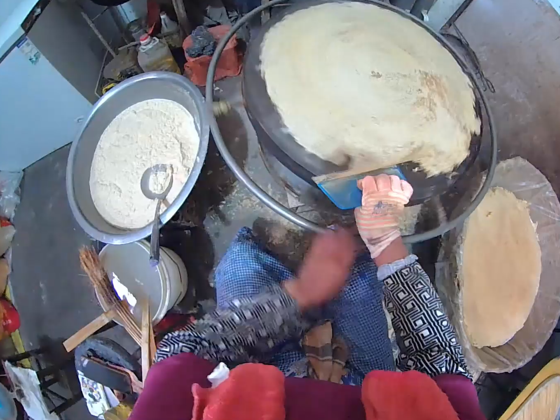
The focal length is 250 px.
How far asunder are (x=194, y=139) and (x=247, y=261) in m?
0.44

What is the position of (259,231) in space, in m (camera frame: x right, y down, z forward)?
(-0.081, 0.085, 0.988)

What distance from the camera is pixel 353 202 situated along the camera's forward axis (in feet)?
1.31

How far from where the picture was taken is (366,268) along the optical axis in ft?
1.61

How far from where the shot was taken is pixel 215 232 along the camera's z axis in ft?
3.25

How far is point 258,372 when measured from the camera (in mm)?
210

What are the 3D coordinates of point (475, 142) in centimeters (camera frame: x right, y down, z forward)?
(48.0, -17.4, 47.8)

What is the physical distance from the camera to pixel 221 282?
22.14 inches

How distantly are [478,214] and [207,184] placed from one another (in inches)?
41.06

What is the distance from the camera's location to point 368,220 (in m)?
0.38

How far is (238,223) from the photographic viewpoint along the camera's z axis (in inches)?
38.93

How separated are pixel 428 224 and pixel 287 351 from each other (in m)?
0.87

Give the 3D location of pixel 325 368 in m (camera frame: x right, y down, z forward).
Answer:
(0.066, 0.258, 0.352)

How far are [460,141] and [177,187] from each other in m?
0.77

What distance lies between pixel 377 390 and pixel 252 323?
0.697 feet

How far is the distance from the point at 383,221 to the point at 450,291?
1.303 feet

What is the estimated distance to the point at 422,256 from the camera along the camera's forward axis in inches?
38.27

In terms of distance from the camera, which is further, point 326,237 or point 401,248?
point 326,237

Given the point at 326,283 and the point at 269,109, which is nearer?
the point at 326,283

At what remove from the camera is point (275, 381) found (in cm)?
20.7
